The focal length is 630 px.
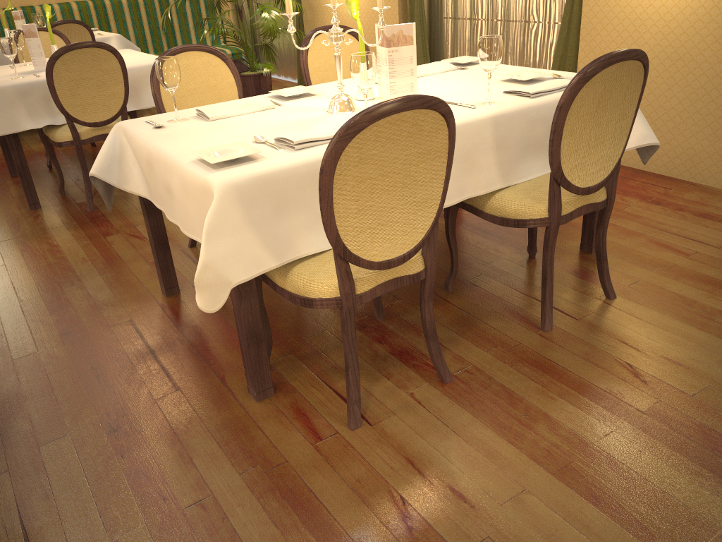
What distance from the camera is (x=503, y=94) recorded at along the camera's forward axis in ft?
7.80

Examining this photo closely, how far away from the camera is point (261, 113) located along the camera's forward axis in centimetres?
237

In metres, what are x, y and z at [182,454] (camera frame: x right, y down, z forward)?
(-0.52, 0.54, 1.83)

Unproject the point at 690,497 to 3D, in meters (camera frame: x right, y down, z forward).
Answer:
(0.82, 0.57, 1.56)

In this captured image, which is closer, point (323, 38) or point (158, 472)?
point (158, 472)

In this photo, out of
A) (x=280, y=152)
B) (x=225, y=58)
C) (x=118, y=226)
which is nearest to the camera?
(x=280, y=152)

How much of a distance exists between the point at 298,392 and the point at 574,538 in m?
0.94

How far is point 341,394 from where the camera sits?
2028mm

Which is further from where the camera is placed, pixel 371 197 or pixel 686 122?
pixel 686 122

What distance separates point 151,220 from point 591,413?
5.94 feet

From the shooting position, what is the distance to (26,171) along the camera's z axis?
3789 mm

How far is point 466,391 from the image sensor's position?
1997 mm

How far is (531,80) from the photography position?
259cm

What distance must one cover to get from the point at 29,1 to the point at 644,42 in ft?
21.9

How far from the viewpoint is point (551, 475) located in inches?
65.2

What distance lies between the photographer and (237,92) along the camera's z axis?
3034mm

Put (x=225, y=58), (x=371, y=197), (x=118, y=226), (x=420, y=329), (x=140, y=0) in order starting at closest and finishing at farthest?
(x=371, y=197) < (x=420, y=329) < (x=225, y=58) < (x=118, y=226) < (x=140, y=0)

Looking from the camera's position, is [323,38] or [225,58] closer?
[225,58]

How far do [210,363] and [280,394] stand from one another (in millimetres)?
341

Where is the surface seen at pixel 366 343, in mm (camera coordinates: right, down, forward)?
(19, 264, 2284)

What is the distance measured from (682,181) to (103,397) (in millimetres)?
3185

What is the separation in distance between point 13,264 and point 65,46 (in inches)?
47.3

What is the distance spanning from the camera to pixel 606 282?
7.91 ft
